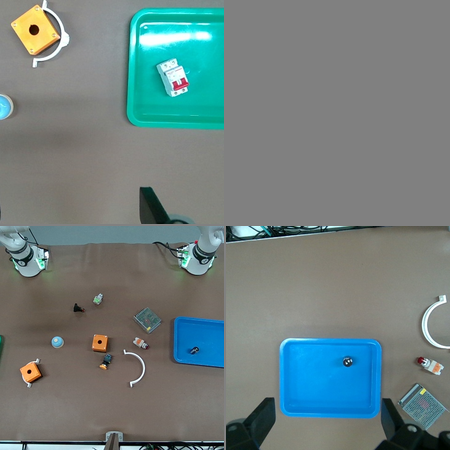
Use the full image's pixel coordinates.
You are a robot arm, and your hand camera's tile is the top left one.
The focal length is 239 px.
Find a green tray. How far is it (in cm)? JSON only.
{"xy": [182, 119], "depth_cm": 55.6}
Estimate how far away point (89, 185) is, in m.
0.617
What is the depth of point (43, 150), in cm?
60.8
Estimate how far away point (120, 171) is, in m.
0.603
